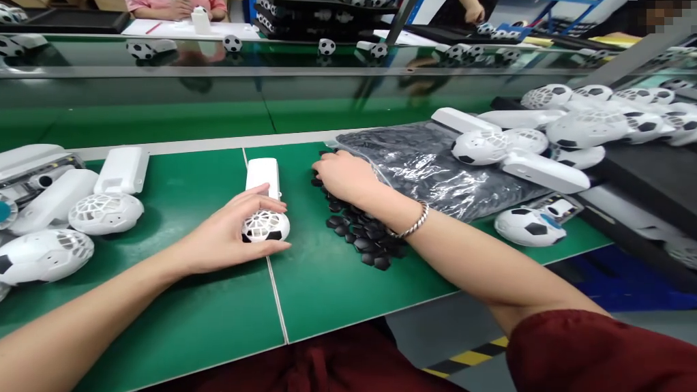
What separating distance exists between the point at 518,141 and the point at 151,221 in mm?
533

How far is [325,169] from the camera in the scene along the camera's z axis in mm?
274

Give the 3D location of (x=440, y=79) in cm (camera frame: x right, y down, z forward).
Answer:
(79.4, -138.2, 196.6)

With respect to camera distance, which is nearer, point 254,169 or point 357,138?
point 254,169

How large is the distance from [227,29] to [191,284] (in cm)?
123.5

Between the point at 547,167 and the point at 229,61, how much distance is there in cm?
97.1

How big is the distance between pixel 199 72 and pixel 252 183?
137.4 cm

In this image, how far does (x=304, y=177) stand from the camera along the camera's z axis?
0.335 m

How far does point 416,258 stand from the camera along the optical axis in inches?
12.57

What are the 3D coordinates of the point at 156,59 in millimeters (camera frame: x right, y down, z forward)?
(-590, -567, 485)

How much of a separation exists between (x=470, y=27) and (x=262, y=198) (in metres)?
2.177

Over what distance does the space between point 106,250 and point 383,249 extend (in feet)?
1.101

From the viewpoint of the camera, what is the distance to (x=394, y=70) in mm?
2826

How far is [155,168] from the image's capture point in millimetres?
270

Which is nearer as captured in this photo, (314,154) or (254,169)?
(254,169)

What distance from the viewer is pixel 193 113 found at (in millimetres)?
1068

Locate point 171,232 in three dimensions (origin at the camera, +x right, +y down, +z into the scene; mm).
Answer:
(-224, 64, 238)

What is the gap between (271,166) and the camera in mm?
299

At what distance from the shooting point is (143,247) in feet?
0.717

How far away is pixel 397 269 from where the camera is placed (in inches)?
11.86
